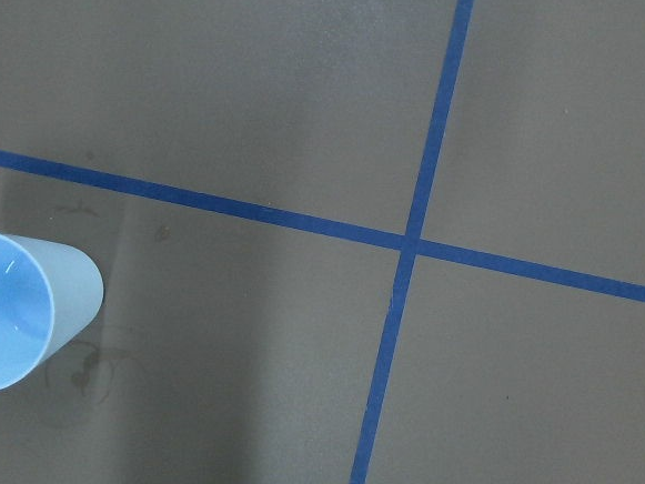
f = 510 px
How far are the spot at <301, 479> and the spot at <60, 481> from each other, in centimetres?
Roughly 15.4 centimeters
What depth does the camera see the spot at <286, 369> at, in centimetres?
Roughly 32.6 centimeters
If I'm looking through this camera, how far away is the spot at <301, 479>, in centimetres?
Roughly 33.1 centimeters
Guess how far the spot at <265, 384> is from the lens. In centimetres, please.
Roughly 32.6 centimeters
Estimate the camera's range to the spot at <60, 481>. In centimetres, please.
Roughly 32.9 centimeters
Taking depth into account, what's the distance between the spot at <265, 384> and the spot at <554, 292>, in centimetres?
Roughly 19.2 centimeters
